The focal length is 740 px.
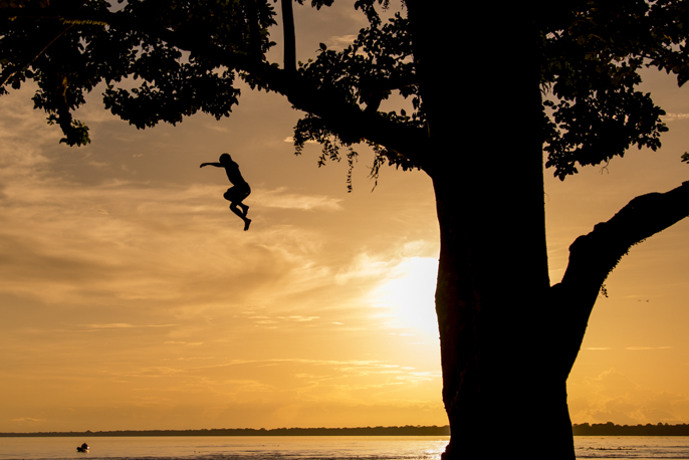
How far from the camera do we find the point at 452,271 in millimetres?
8546

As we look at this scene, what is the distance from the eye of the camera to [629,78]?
12.5m

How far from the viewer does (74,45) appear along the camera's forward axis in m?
11.8

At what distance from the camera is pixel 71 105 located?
12.9m

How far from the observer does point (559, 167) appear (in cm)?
1341

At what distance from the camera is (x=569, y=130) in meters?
13.2

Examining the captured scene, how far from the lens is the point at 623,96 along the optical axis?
12951 mm

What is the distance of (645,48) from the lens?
37.7ft
